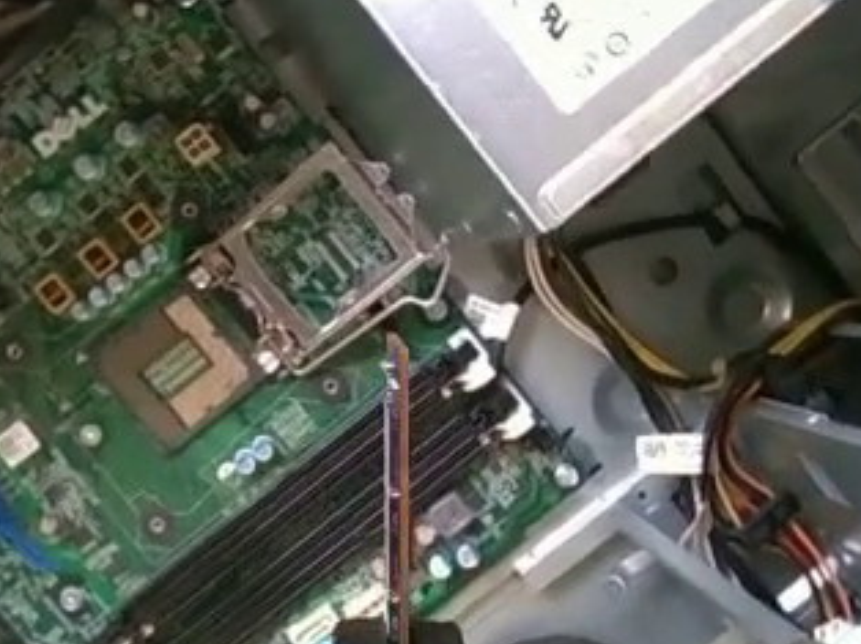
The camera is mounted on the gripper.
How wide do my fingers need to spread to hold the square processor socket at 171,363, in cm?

4.1 centimeters.

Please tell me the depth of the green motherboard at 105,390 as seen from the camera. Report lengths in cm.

36.3 centimeters.

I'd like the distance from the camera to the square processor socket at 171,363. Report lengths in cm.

36.3 centimeters.

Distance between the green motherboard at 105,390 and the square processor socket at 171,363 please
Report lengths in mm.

24 millimeters.

